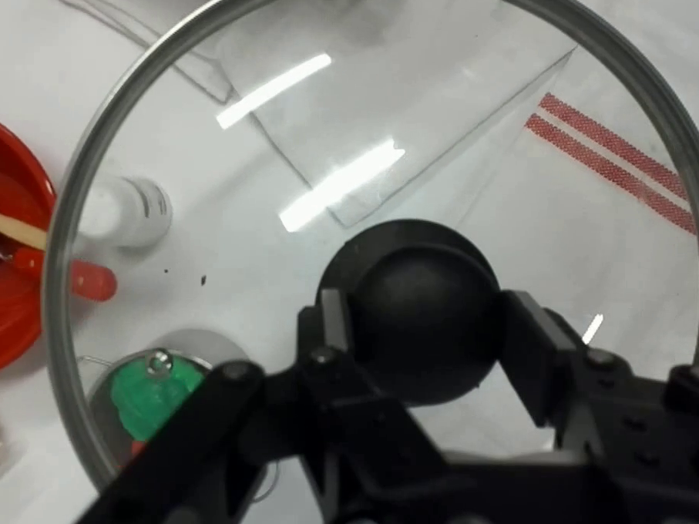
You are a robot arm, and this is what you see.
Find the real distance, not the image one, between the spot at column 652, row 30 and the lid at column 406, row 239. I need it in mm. Approximately 276 mm
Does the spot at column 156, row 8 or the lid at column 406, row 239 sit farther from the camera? The spot at column 156, row 8
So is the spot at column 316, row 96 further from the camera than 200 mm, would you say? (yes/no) Yes
